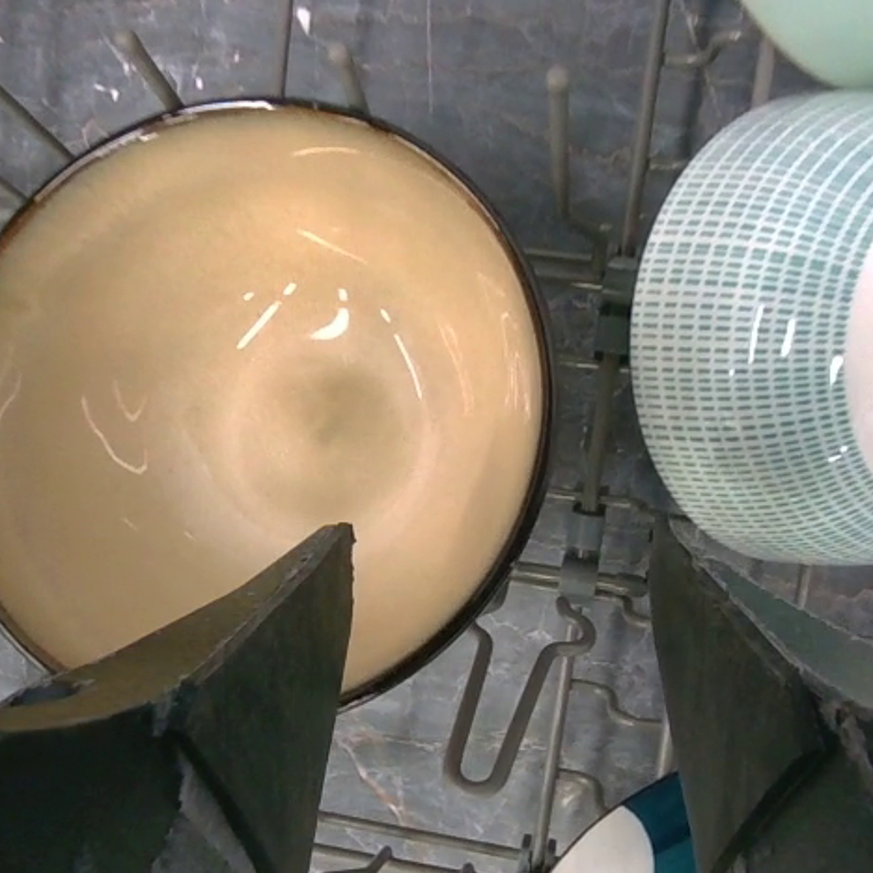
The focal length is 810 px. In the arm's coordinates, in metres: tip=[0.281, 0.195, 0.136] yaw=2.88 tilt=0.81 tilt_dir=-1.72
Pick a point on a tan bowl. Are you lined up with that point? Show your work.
Tan bowl: pixel (247, 362)
Where the gripper would land if it went straight down: (513, 522)
Offset right in the picture ≈ -0.071 m
Offset up in the picture ≈ 0.034 m
Picture right, in the arm's axes = (cos(yaw), sin(yaw)) = (cos(2.88), sin(2.88)) = (-0.966, 0.259)
Picture up, in the arm's axes = (-sin(yaw), cos(yaw)) = (-0.259, -0.966)
Move = offset right * picture right + offset up * picture up = -0.071 * (-0.966, 0.259) + 0.034 * (-0.259, -0.966) = (0.060, -0.051) m
Target = tip + move = (0.281, 0.195) + (0.060, -0.051) = (0.341, 0.144) m
Length of the move = sqrt(0.060^2 + (-0.051)^2) = 0.079 m
Lined up (within 0.02 m)? 0.079 >= 0.02, so no
